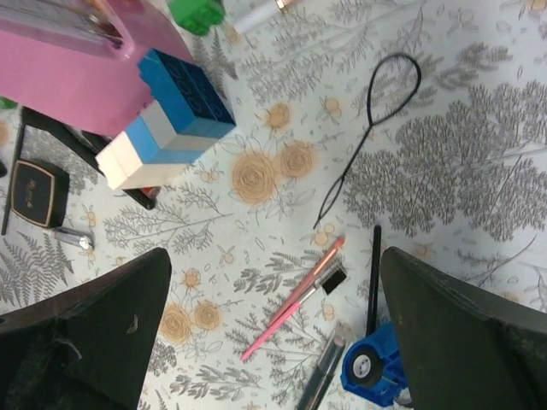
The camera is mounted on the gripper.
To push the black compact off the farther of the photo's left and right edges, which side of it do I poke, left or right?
left
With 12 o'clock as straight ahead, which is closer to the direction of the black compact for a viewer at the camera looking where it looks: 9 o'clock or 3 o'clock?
9 o'clock
